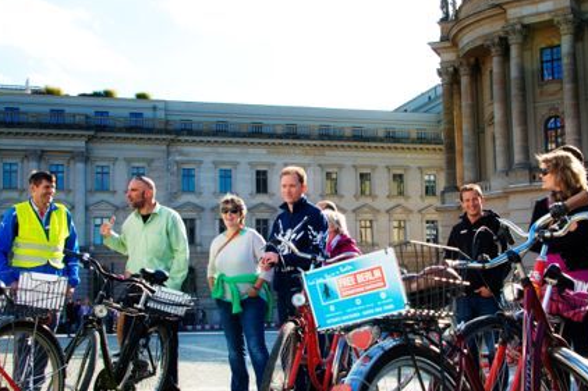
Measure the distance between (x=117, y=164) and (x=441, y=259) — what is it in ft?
213

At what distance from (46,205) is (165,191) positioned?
195ft

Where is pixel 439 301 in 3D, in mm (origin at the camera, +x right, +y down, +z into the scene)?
(723, 526, 4115)

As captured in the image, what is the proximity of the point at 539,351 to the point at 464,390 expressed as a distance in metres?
0.49

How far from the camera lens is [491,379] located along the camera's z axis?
15.2 ft

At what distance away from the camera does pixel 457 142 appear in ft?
162

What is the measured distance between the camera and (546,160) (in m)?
6.06

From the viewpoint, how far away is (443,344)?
421cm

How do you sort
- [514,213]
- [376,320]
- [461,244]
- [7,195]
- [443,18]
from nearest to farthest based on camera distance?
[376,320], [461,244], [514,213], [443,18], [7,195]

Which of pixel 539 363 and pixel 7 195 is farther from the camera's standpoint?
pixel 7 195

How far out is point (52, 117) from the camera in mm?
66527

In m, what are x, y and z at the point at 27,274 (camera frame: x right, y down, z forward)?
(-1.90, 0.57, 6.08)

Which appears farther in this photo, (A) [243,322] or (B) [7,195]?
(B) [7,195]

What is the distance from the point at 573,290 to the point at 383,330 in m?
2.34

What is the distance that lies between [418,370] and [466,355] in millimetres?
317

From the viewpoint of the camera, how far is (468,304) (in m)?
8.60

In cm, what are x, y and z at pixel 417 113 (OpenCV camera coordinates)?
(1175, -783, 7915)

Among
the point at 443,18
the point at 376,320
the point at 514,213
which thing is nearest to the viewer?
the point at 376,320

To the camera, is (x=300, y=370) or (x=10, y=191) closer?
(x=300, y=370)

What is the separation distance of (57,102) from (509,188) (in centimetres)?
4064

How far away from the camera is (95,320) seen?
7191 mm

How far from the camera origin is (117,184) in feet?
220

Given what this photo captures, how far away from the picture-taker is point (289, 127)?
242 feet
